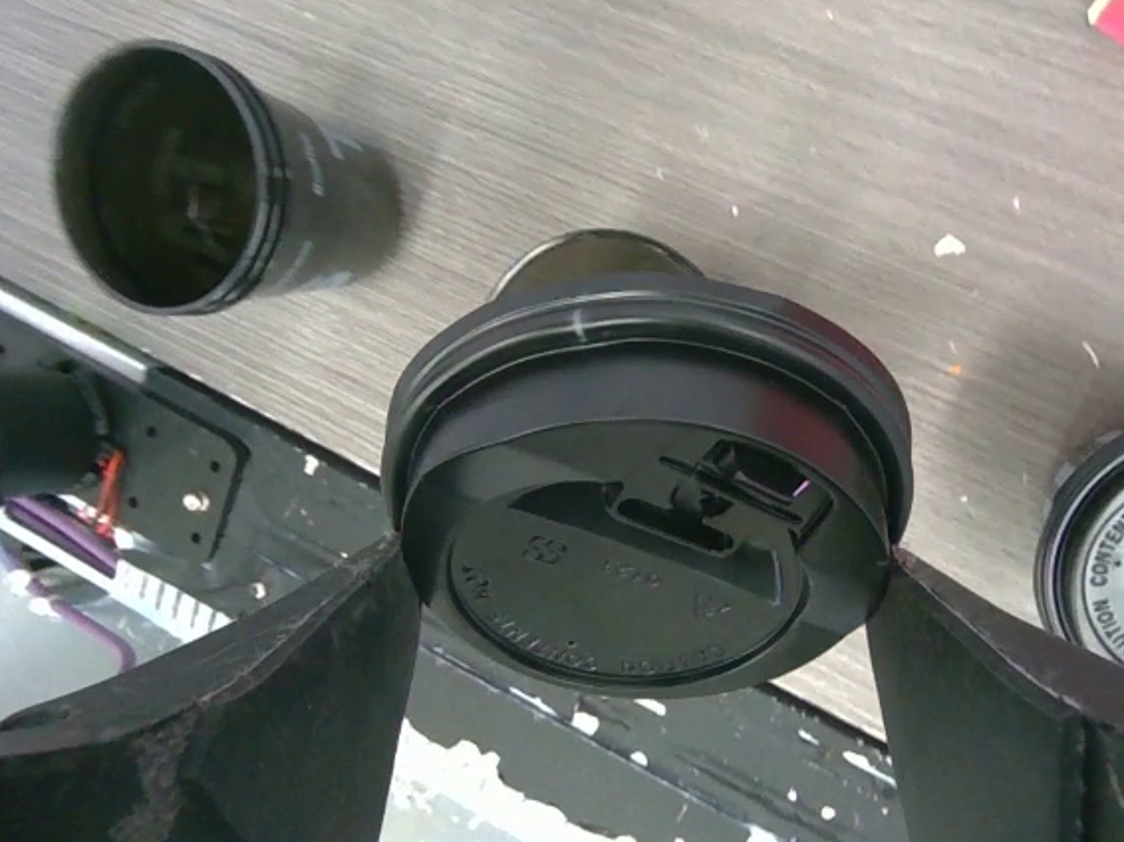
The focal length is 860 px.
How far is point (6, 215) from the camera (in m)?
0.44
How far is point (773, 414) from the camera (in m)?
0.11
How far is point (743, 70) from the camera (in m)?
0.33
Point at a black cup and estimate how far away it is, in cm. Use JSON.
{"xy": [225, 203], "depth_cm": 34.4}
